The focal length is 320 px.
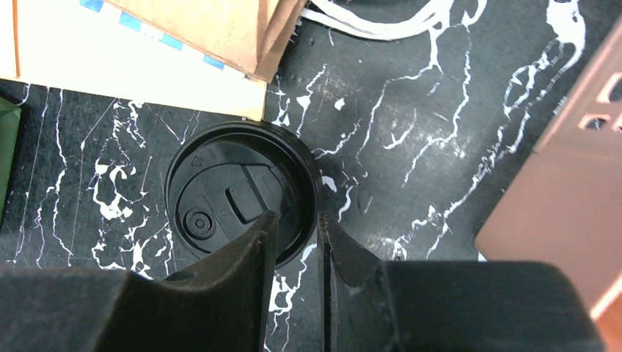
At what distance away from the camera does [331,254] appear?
0.296 ft

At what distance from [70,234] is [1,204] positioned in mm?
51

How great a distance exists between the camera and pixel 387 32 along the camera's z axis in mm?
163

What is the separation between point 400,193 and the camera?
0.191m

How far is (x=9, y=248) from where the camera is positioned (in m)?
0.242

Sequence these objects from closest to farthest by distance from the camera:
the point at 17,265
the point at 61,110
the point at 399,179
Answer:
the point at 399,179 < the point at 61,110 < the point at 17,265

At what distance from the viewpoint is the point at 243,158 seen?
0.160 m

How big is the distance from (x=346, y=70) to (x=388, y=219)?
92mm

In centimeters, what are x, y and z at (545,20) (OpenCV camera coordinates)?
(12.0, -8.1, 16.2)

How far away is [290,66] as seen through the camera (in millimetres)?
184

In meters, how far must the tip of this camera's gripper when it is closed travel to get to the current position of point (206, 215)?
0.053

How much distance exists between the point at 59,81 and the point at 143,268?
0.446 ft

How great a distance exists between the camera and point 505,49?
6.57 inches

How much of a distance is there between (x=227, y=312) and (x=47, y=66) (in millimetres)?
225

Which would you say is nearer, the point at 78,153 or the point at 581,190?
the point at 581,190

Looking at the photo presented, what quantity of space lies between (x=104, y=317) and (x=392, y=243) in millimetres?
184

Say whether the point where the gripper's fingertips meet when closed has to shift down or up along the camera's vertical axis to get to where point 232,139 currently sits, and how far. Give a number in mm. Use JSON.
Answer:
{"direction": "up", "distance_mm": 38}

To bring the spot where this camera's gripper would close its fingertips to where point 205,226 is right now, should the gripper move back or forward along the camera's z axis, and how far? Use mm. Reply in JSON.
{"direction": "forward", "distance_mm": 22}

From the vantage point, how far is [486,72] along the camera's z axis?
17.1 cm

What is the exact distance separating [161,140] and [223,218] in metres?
0.078

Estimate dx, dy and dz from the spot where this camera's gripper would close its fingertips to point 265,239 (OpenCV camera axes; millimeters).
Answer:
(-9, 5, -31)

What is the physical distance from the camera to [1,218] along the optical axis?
234mm

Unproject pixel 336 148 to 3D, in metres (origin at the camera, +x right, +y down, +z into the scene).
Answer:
(0.015, -0.018, 0.191)

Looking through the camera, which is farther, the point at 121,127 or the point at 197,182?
the point at 121,127

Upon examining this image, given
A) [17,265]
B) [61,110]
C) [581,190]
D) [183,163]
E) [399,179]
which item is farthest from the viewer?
[17,265]

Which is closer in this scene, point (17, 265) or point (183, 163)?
point (183, 163)

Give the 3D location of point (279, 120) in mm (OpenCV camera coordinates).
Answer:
(-20, -35, 192)
